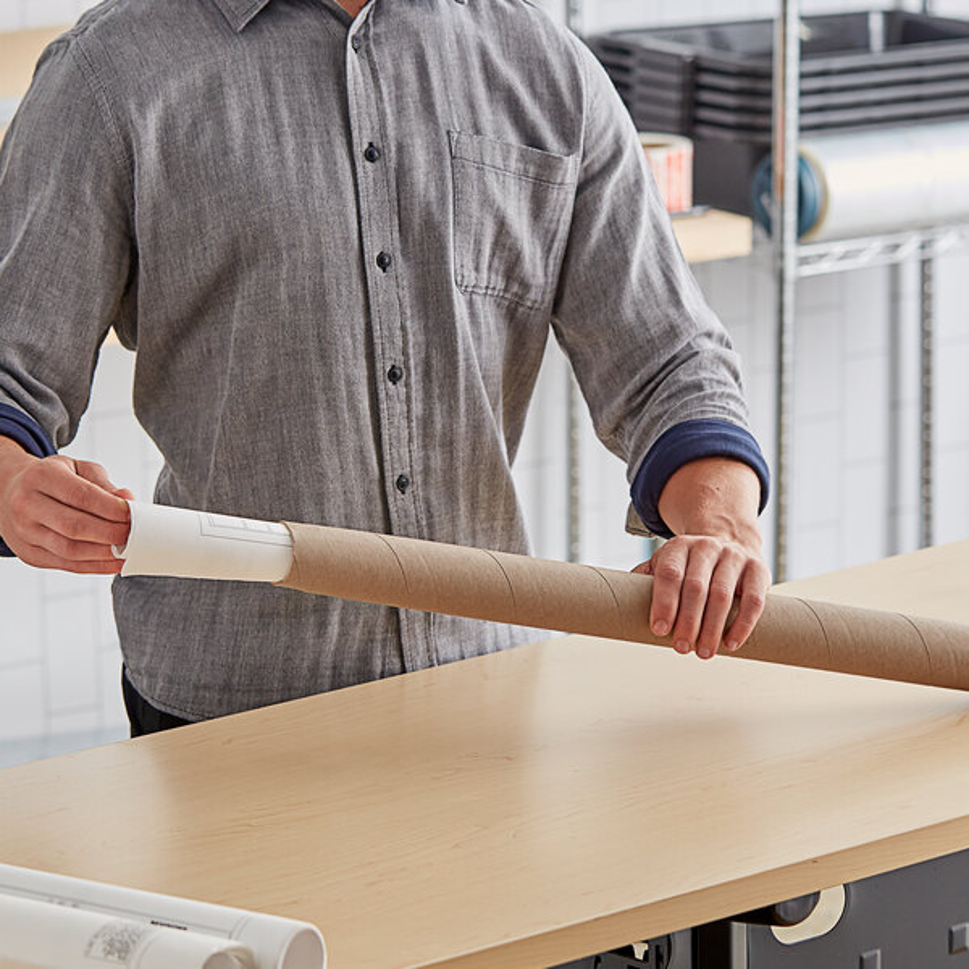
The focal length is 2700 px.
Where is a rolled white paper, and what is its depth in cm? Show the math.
Position in the image: (204, 545)
Edge pixels: (115, 548), (291, 553)
Size in the image = √((291 - 115)² + (553 - 548)²) = 176 px
True size ≈ 12.9 cm
Depth = focal length × true size / size in the image = 2700 × 12.9 / 176 = 197.9 cm
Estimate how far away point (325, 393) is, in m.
2.27
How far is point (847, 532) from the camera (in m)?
4.36
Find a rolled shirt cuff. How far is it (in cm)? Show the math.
Position in the image: (685, 453)
Edge pixels: (632, 493), (751, 435)
Size in the image = √((751 - 632)² + (493 - 435)²) = 132 px
True size ≈ 11.2 cm
Depth = focal length × true size / size in the image = 2700 × 11.2 / 132 = 229.1 cm
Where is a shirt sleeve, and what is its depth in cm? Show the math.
Position in the image: (640, 309)
Edge pixels: (577, 42), (664, 527)
Size in the image = √((664 - 577)² + (527 - 42)²) = 493 px
True size ≈ 43.6 cm
Depth = focal length × true size / size in the image = 2700 × 43.6 / 493 = 238.8 cm
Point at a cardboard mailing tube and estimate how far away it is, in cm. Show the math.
Position in the image: (612, 604)
Edge pixels: (297, 556), (966, 658)
Size in the image = √((966 - 297)² + (658 - 556)²) = 677 px
True size ≈ 52.4 cm
Depth = focal length × true size / size in the image = 2700 × 52.4 / 677 = 209.0 cm
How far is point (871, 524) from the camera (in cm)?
437.9
